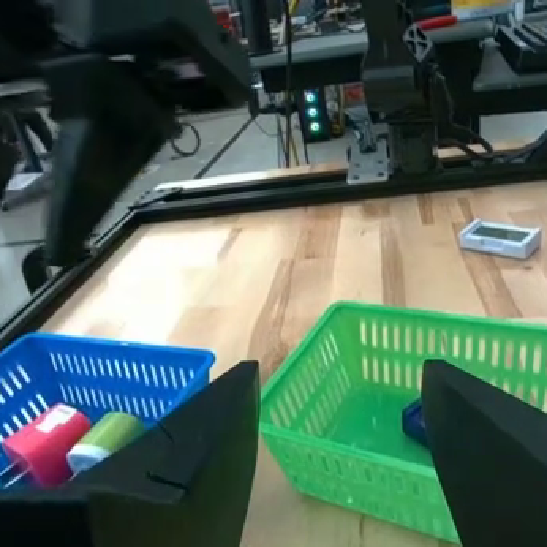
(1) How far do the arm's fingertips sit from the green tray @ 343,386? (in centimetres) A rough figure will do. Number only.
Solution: 21
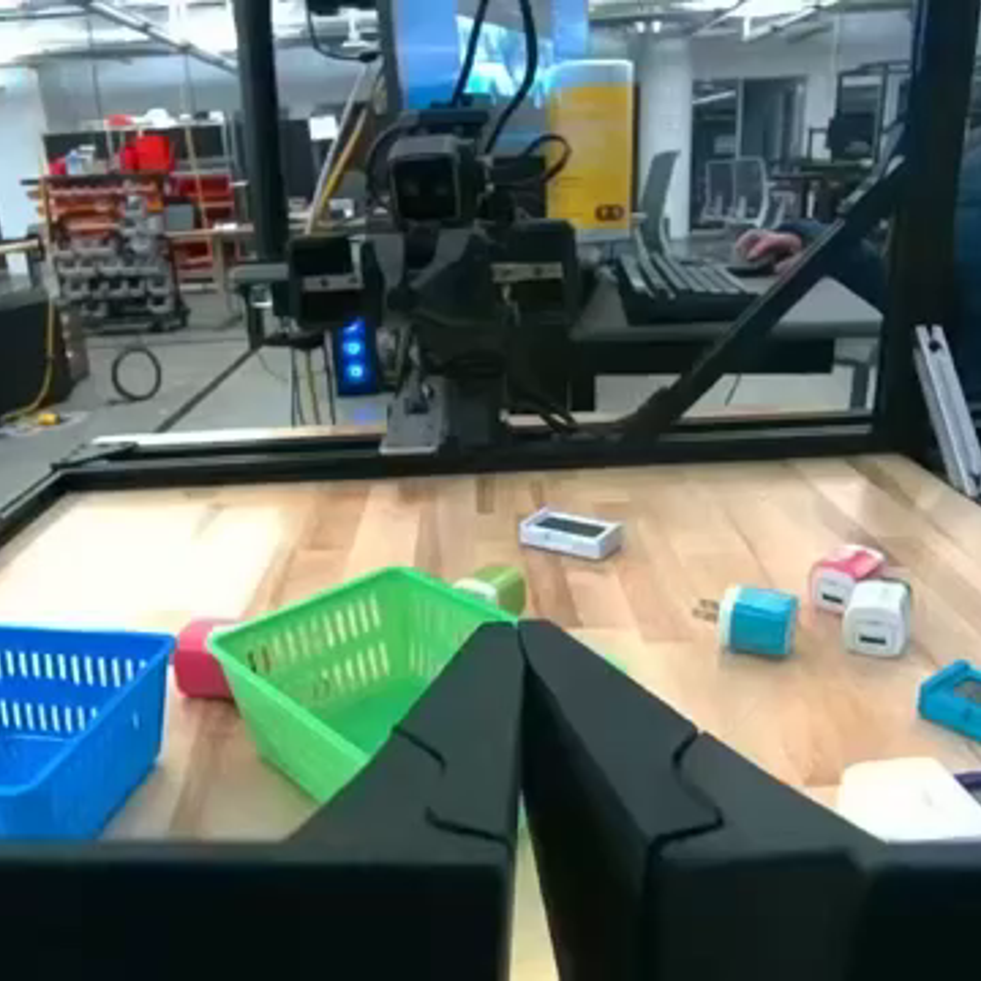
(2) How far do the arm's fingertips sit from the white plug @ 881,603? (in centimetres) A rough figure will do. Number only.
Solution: 40
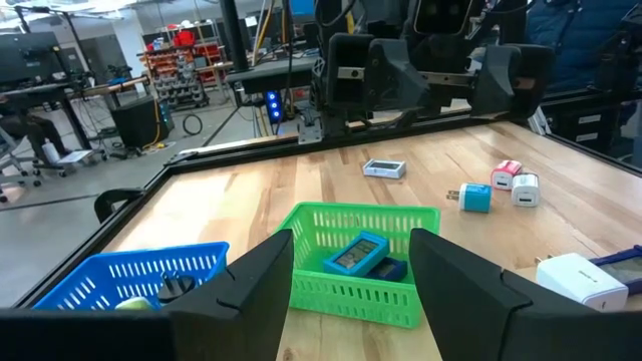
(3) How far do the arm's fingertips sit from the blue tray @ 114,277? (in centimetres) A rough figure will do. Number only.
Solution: 32
